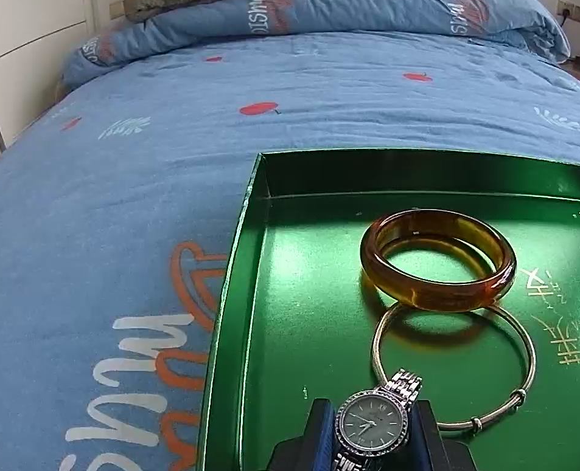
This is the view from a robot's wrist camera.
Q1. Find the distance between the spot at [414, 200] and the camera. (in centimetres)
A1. 22.8 centimetres.

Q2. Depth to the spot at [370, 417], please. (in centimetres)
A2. 10.3 centimetres.

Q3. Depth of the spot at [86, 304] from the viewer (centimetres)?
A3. 19.6 centimetres.

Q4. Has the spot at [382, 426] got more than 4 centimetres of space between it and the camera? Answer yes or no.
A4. Yes.

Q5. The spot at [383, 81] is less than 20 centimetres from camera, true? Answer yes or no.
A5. No.

